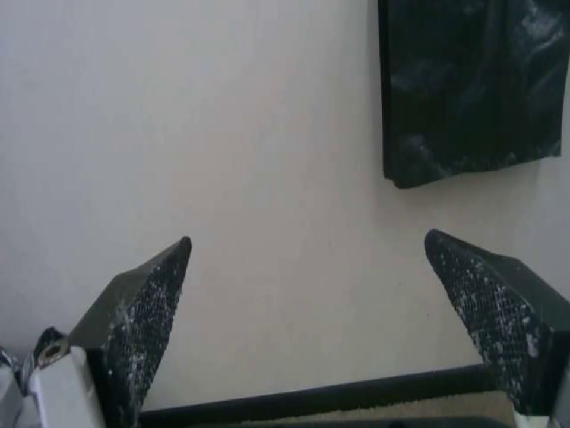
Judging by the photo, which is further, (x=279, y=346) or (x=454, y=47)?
(x=279, y=346)

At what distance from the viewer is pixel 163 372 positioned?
0.670m

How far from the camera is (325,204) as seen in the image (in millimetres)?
547

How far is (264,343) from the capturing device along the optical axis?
2.119 ft

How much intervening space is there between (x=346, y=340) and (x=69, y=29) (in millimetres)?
670

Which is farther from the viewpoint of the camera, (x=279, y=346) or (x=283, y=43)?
(x=279, y=346)

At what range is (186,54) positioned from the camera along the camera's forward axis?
474 mm

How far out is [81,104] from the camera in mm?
495

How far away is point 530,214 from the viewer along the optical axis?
1.767ft

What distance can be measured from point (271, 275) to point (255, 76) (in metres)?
0.289

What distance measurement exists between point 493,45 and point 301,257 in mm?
408

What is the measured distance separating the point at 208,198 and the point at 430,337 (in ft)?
1.699

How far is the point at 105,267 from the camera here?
592mm

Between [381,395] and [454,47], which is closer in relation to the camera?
[454,47]

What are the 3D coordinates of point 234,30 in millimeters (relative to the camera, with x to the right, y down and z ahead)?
(-79, -225, 463)

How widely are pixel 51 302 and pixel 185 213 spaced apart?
348 mm

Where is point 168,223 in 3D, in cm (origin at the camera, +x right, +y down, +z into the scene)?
(-22.7, 0.8, 56.8)

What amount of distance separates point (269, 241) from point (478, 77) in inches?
15.99

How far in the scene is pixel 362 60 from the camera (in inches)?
18.65

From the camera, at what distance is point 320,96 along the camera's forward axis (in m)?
0.490

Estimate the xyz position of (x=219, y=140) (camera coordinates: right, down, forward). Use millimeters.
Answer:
(-113, -102, 514)
